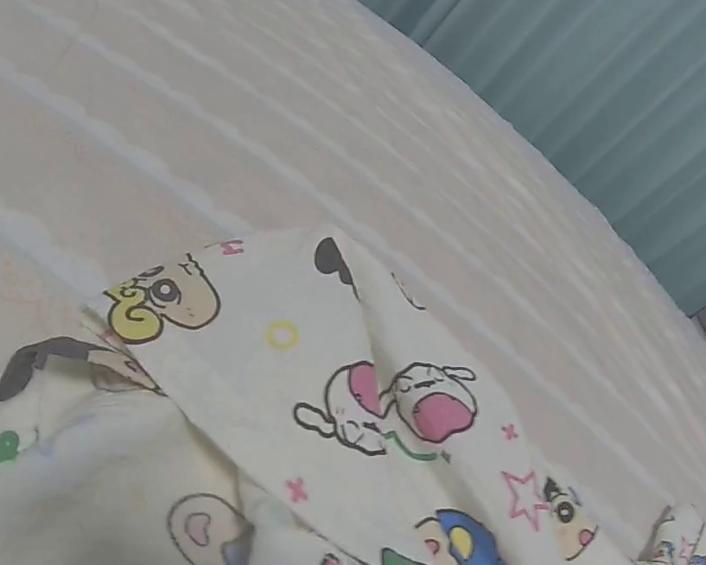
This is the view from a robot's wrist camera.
From where the picture was taken, the point at (244, 123) is about 29.4 cm away.
The point at (283, 193) and the point at (244, 123) sit about 6.9 cm from each other.
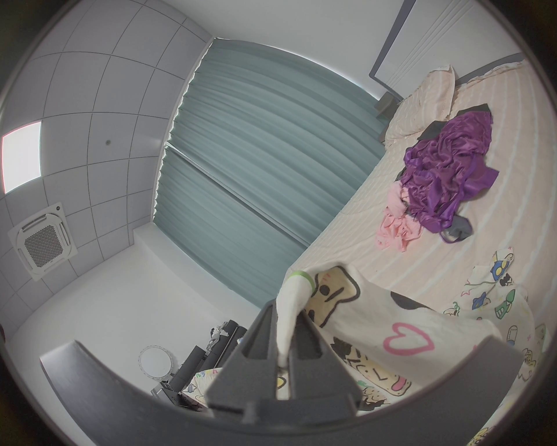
From where the picture was taken, the point at (258, 217) is about 183.8 cm away.
The point at (175, 105) and the point at (205, 329) sit about 342.8 cm from each other.
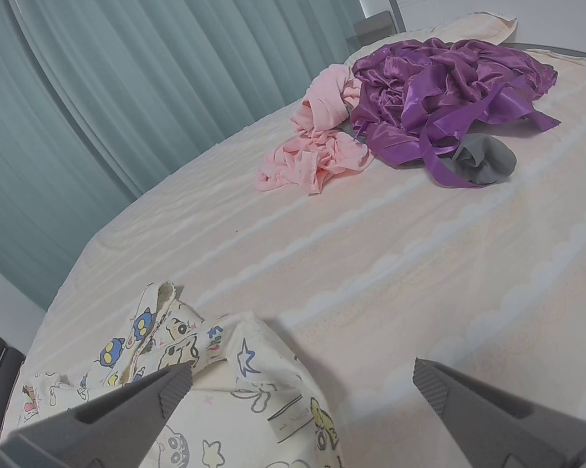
From where the picture was taken, the point at (315, 341) is about 15.2 cm away.
The point at (288, 91) and the point at (315, 341) sit about 145.1 cm from each other.
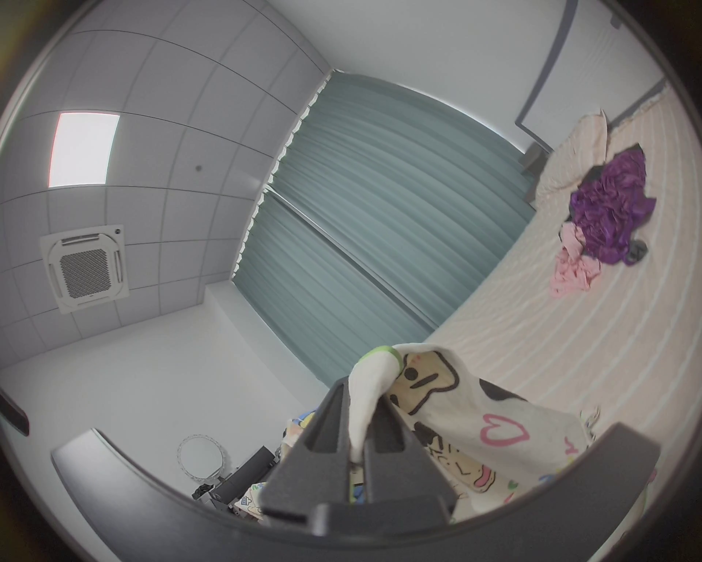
From where the picture was taken, the point at (235, 155) is about 160.0 cm away.
The point at (411, 272) and the point at (418, 126) sit about 138.4 cm from each other.
